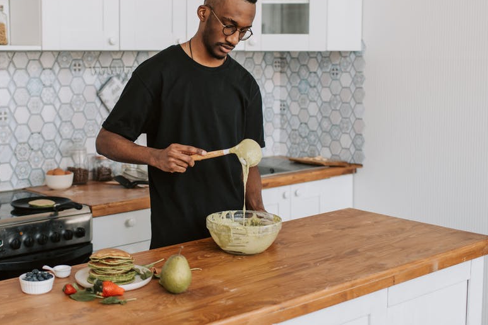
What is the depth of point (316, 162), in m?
4.502
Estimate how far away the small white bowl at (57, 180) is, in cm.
370.9
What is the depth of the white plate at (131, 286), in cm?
199.4
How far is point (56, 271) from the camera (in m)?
2.072
